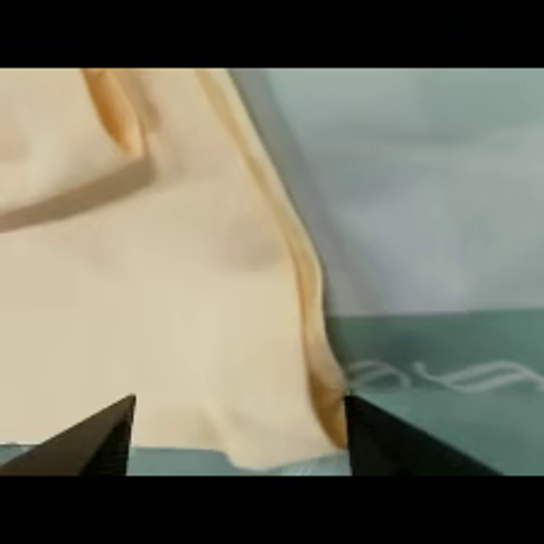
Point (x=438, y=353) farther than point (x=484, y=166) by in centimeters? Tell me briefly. The range offset of point (x=438, y=353) beyond point (x=484, y=166) is 3.2 centimetres.
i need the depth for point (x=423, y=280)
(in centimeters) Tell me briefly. Measured from the camera, point (x=423, y=280) is 15.2 centimetres away.
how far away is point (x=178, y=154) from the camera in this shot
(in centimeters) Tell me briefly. Measured from the camera, point (x=178, y=154) is 17.1 centimetres away.
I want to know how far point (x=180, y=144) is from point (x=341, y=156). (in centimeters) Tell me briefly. Straight-line distance, point (x=180, y=144) to point (x=341, y=156): 5.1 centimetres.
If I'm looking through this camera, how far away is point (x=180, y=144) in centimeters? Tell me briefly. The distance from the camera to point (x=180, y=144) is 16.8 centimetres.
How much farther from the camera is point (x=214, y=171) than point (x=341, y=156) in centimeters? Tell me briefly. With point (x=341, y=156) set to zero depth, point (x=214, y=171) sits at 2.2 centimetres.
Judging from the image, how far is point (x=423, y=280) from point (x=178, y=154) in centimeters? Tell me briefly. The straight-line distance between point (x=423, y=280) and point (x=178, y=154) is 8.2 centimetres.
